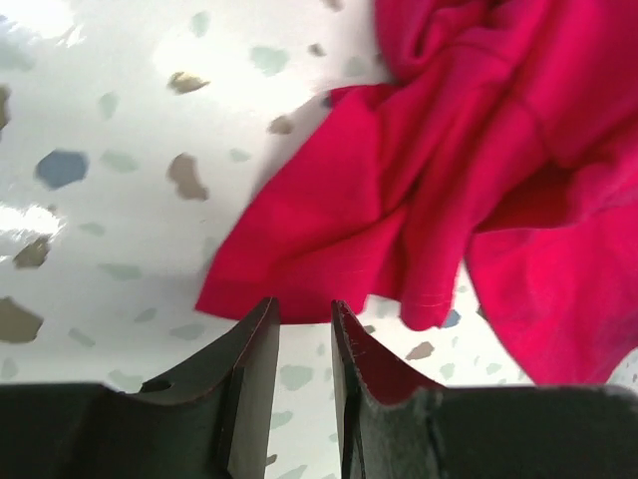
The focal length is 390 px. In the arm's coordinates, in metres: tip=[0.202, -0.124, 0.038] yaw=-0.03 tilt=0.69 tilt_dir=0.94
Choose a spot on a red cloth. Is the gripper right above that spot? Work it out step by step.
Red cloth: pixel (494, 159)
Where the gripper would land: (284, 287)
Gap right in the picture ≈ 0.071 m
Gap up in the picture ≈ 0.054 m
Picture right, in the arm's axes = (cos(yaw), sin(yaw)) = (cos(-0.03), sin(-0.03)) = (1.000, -0.030)
Picture up, in the arm's axes = (-sin(yaw), cos(yaw)) = (0.030, 1.000)
Move = gap right × picture right + gap up × picture up = 0.071 × (1.000, -0.030) + 0.054 × (0.030, 1.000) = (0.073, 0.052) m
Target = tip + move = (0.202, -0.124) + (0.073, 0.052) = (0.275, -0.072) m
Distance to move = √(0.073² + 0.052²) = 0.090 m
Lined up (within 0.02 m)? 0.090 ≥ 0.02, so no
